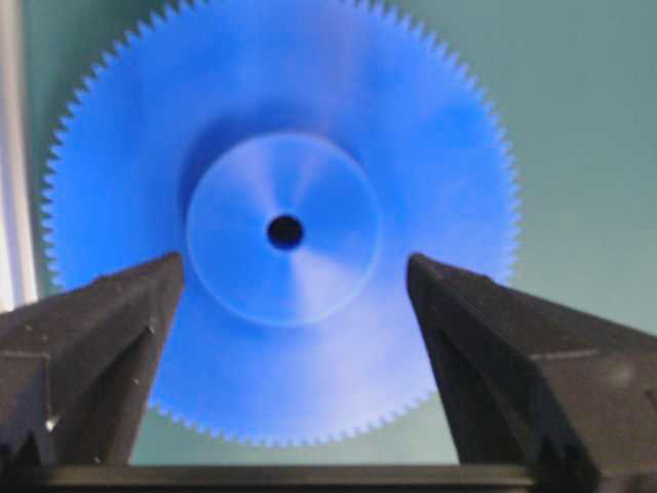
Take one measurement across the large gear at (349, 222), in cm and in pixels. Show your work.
Physical span ≈ 15.9 cm
Edges: (45, 222), (515, 222)
Apparent span = 515 − 45 = 470 px
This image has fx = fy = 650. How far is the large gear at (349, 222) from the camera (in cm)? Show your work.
Distance = focal length × physical span ÷ apparent span = 650 × 15.9 ÷ 470 = 22.0 cm
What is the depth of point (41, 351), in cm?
9.5
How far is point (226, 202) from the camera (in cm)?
21.2
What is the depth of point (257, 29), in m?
0.211
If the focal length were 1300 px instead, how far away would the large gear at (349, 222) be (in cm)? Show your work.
Distance = focal length × physical span ÷ apparent span = 1300 × 15.9 ÷ 470 = 44.0 cm
